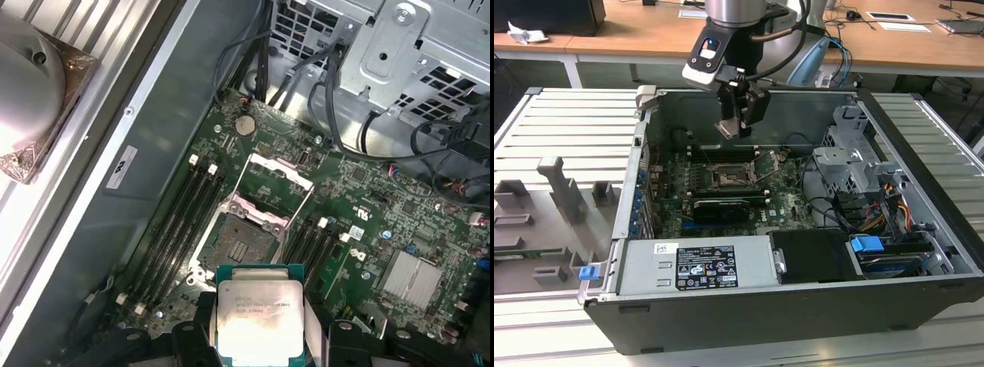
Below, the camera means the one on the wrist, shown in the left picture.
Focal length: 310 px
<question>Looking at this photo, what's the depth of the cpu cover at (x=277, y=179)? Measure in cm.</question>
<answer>Estimated at 30.2 cm.</answer>
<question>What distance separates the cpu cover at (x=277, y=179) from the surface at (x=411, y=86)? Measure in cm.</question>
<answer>About 14.8 cm apart.</answer>
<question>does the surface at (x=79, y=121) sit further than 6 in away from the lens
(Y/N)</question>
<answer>Y.</answer>
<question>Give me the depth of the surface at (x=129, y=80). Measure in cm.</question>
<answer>15.7 cm, roughly.</answer>
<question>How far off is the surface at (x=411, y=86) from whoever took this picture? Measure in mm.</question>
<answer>It's 272 mm away.</answer>
